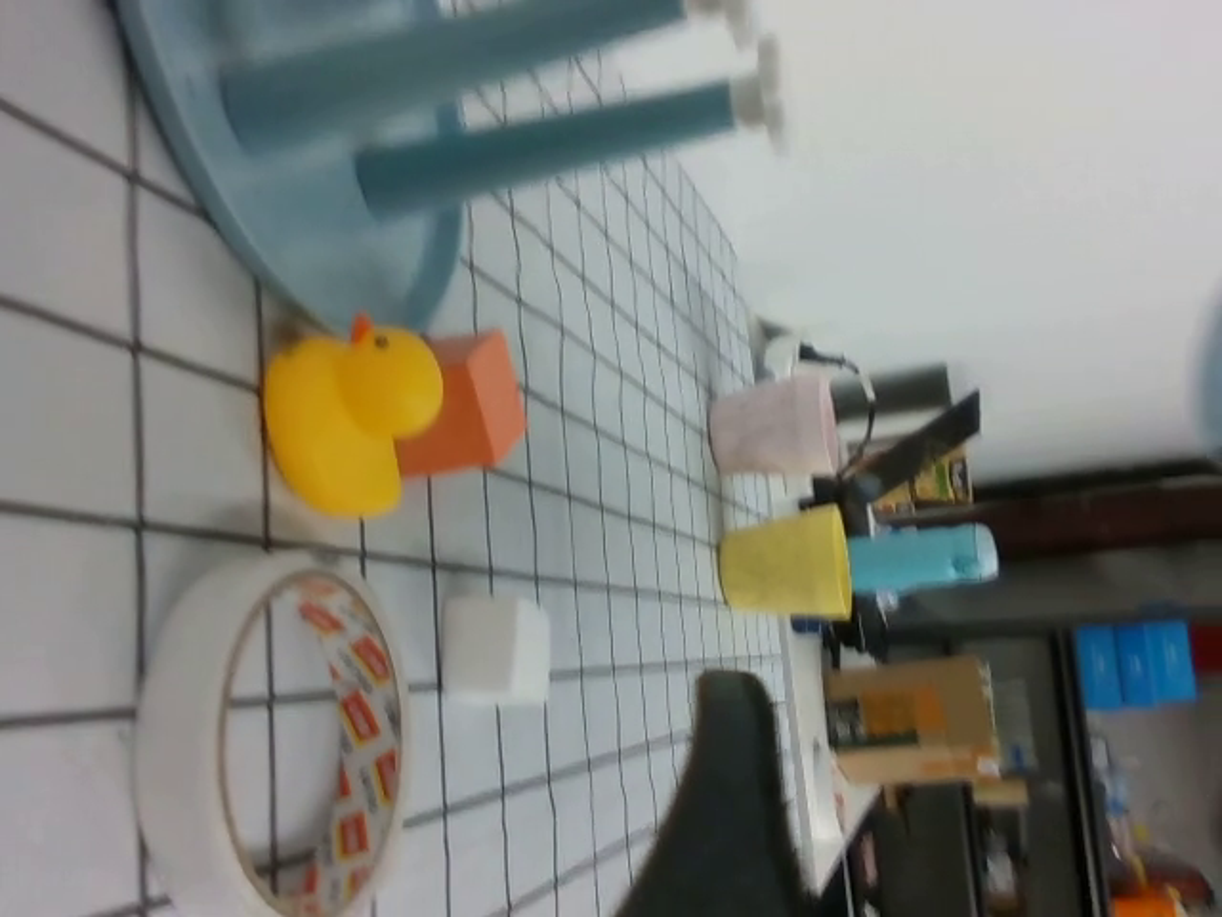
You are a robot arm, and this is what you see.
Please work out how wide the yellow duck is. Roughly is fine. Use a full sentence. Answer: The width across the yellow duck works out to 42 mm.
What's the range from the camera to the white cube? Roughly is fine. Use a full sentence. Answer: In this image, the depth of the white cube is roughly 393 mm.
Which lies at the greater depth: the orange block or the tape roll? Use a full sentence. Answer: In this photo, of the orange block and the tape roll, the more distant one is the orange block.
